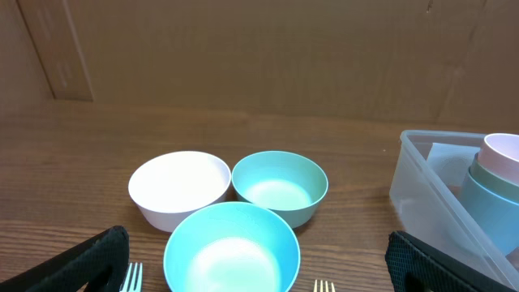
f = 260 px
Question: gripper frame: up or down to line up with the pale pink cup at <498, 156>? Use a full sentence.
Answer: In the tool frame, the vertical direction toward the pale pink cup at <498, 156> is down.

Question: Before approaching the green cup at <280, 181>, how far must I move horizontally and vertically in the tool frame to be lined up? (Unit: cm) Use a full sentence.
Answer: The sideways and vertical offset from the gripper's axis to the green cup at <280, 181> is 2.9 cm right and 14.3 cm down.

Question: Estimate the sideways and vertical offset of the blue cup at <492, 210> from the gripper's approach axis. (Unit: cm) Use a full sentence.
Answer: In the gripper frame, pointing the fingers straight at the blue cup at <492, 210> calls for a shift of 23.0 cm right and 9.8 cm down.

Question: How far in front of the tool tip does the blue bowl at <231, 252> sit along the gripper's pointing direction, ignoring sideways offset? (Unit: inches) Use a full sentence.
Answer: The fingertips would come level with the blue bowl at <231, 252> after a forward move of 5.1 in.

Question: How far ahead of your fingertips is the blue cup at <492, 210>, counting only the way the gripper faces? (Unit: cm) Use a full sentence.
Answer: The remaining forward travel before the fingers are even with the blue cup at <492, 210> is 13.4 cm.

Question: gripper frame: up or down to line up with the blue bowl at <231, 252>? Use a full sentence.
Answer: To aim directly at the blue bowl at <231, 252>, the end effector must shift, in its own frame, down.

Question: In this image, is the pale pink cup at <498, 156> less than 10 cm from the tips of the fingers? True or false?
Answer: False

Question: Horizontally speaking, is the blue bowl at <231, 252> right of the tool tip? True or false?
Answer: False

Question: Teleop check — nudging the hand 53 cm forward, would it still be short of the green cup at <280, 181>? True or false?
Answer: False

